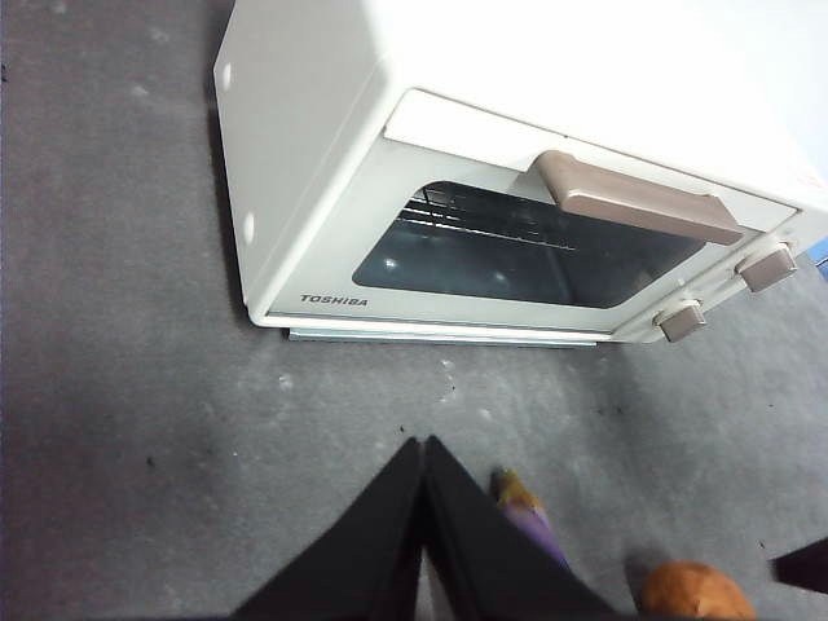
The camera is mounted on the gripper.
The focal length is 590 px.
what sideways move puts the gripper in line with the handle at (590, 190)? 0.070 metres to the right.
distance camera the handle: 0.249 metres.
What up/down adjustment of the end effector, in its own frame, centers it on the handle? 0.032 metres up.
